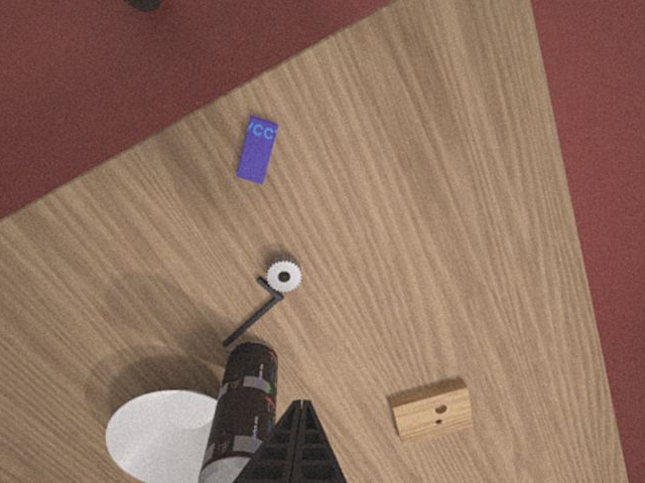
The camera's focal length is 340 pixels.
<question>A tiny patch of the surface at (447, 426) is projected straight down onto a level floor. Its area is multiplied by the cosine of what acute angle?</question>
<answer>Approx. 0 deg.</answer>
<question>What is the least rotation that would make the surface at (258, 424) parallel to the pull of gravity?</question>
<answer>Approx. 0 deg.</answer>
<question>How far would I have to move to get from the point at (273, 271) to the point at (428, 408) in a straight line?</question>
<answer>Approx. 25.1 centimetres.</answer>
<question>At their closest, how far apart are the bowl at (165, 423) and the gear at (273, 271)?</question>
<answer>Approx. 12.2 centimetres.</answer>
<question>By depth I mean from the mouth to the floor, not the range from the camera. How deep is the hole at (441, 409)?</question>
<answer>Approx. 0.7 centimetres.</answer>
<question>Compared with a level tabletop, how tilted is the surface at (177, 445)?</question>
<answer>Approx. 45 deg.</answer>
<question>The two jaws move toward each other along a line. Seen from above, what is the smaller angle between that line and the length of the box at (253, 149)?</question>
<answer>Approx. 72 deg.</answer>
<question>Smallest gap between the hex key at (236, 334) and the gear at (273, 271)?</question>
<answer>Approx. 0.4 centimetres.</answer>
